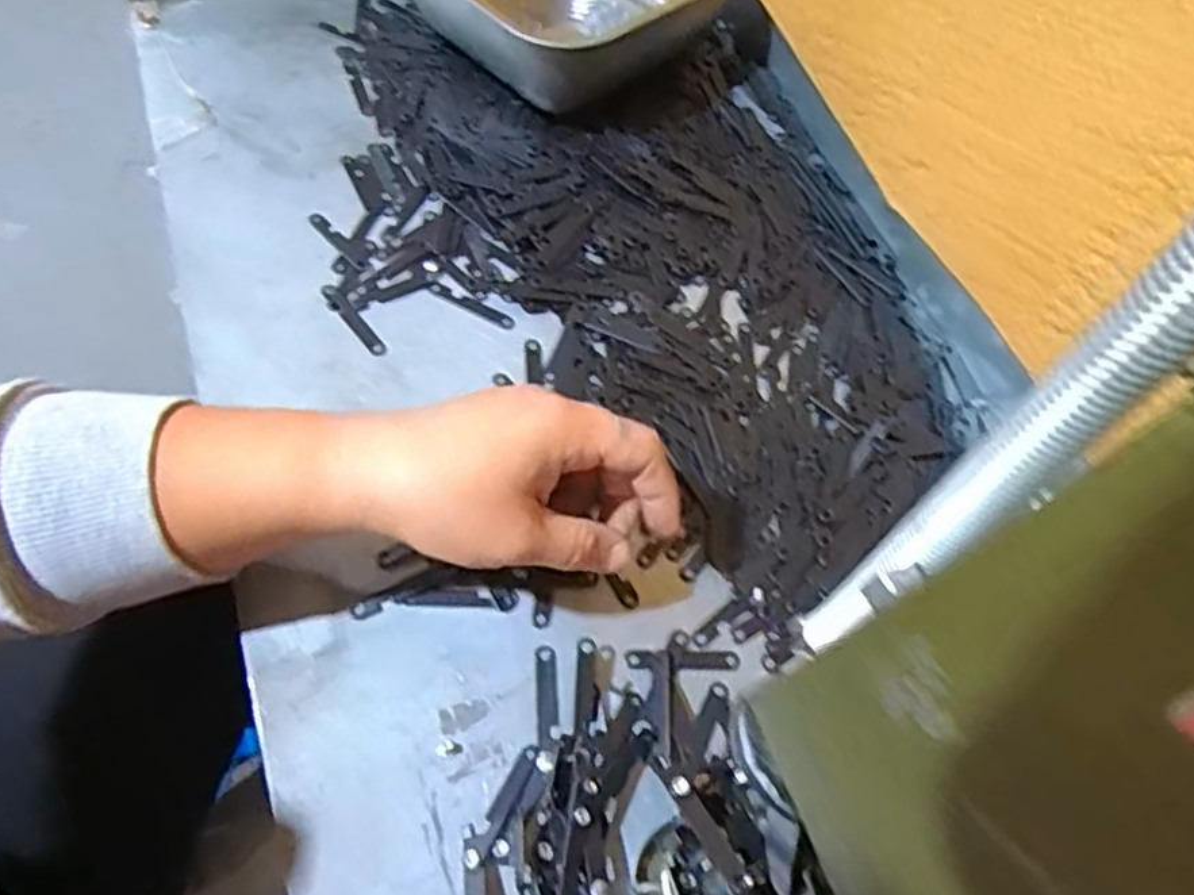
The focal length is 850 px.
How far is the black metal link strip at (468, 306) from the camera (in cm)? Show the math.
Edges: (432, 285), (515, 324)
Physical size ~ 5.1 cm
Apparent size = sqrt((515 - 432)**2 + (324 - 285)**2) = 92 px
Depth = focal length * physical size / apparent size = 850 * 5.1 / 92 = 47.1 cm
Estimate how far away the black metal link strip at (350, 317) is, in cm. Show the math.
Edges: (324, 288), (384, 353)
Physical size ~ 4.7 cm
Apparent size = sqrt((384 - 324)**2 + (353 - 288)**2) = 88 px
Depth = focal length * physical size / apparent size = 850 * 4.7 / 88 = 45.4 cm
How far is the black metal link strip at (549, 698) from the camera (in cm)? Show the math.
Edges: (544, 645), (549, 751)
Physical size ~ 4.6 cm
Apparent size = sqrt((549 - 544)**2 + (751 - 645)**2) = 106 px
Depth = focal length * physical size / apparent size = 850 * 4.6 / 106 = 36.9 cm
